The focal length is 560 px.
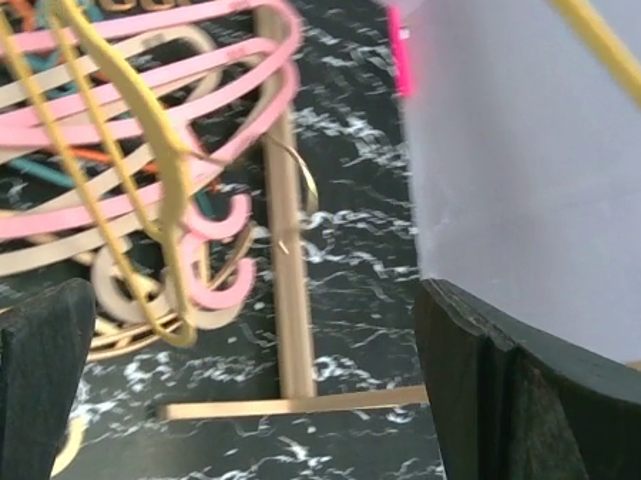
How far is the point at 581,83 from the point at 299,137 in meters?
0.333

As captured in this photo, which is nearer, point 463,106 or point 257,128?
point 257,128

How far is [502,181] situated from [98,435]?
0.540 meters

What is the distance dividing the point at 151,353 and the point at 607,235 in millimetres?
478

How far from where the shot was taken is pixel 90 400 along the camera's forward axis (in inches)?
17.64

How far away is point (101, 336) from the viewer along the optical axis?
17.54 inches

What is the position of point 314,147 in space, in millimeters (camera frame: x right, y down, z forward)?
(-9, -115, 694)

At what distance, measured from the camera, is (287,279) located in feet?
1.881

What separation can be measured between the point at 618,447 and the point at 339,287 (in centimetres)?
59.3

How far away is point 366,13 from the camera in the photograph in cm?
85.1

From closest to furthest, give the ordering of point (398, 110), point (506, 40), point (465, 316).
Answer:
point (465, 316) → point (506, 40) → point (398, 110)

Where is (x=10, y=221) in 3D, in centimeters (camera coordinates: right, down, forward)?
(-23.1, -1.4, 40.1)

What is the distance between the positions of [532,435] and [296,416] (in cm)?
51.0

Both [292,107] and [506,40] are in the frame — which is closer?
[292,107]

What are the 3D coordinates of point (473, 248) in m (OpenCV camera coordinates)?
(0.194, 0.011, 0.729)

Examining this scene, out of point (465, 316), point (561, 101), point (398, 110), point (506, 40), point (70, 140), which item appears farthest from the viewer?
point (398, 110)

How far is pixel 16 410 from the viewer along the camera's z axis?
10.2cm

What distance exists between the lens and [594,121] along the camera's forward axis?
2.101 feet

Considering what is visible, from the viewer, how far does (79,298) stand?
13.6 centimetres

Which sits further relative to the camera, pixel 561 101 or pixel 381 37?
pixel 381 37

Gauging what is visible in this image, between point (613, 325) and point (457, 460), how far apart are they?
53.7 cm

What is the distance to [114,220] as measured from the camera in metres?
0.461

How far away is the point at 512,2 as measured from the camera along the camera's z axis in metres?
0.753
